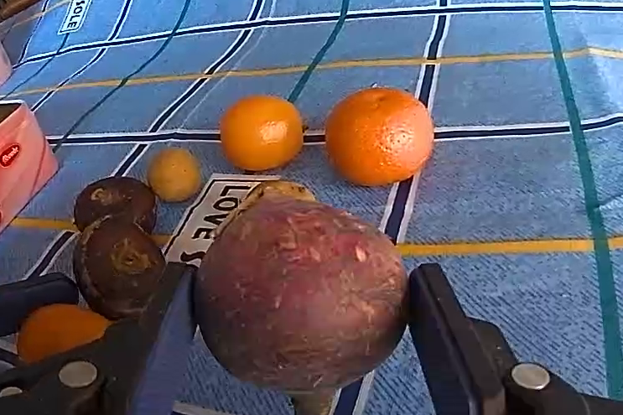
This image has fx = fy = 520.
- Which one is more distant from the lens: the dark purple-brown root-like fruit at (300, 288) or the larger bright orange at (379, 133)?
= larger bright orange
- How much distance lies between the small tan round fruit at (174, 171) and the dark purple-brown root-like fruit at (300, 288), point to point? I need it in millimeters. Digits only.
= 147
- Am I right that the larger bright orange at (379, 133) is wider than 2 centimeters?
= yep
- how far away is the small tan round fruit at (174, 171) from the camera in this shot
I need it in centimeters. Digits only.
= 23
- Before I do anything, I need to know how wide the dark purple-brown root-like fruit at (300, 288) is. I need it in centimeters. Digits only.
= 4
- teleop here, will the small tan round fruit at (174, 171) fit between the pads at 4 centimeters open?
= yep
